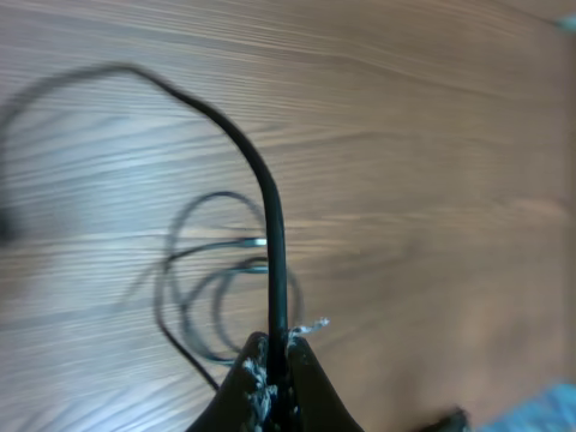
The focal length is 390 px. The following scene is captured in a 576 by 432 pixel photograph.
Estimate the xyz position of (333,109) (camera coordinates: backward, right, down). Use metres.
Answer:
(-0.533, 0.061, -0.145)

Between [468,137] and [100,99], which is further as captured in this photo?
[468,137]

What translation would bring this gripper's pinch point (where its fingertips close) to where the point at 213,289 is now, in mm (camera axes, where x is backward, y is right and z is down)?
(-356, -85, 52)

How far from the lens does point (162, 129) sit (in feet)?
1.364

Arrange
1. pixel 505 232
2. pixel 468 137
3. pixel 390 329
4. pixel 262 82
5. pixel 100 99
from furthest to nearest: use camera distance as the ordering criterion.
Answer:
pixel 505 232
pixel 468 137
pixel 390 329
pixel 262 82
pixel 100 99

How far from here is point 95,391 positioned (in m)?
0.389

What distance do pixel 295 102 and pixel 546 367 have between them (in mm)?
832

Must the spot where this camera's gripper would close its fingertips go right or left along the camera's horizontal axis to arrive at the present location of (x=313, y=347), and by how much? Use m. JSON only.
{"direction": "right", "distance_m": 0.037}

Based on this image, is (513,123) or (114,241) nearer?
(114,241)

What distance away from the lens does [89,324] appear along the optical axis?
1.261 feet

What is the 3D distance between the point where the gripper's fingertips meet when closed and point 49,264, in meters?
0.351

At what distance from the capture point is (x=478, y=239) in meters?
0.716

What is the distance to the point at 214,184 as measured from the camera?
44.8cm

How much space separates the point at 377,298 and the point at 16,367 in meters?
0.451

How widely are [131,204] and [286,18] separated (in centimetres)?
30.0

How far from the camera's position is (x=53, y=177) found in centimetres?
36.4

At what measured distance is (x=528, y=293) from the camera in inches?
32.08

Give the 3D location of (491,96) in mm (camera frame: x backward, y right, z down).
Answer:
(-725, 378, -222)

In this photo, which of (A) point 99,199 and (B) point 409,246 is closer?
(A) point 99,199

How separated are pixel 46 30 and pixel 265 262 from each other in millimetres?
329

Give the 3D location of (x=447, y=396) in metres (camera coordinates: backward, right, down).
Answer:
(-0.686, 0.280, 0.319)

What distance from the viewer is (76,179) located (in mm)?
374

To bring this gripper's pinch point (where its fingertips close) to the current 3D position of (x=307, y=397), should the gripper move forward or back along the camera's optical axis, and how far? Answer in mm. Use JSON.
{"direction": "back", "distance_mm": 32}

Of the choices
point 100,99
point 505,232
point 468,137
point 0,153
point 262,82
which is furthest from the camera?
point 505,232

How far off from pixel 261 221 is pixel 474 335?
497 mm

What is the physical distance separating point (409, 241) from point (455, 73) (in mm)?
304

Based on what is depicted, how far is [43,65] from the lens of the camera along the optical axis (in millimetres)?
357
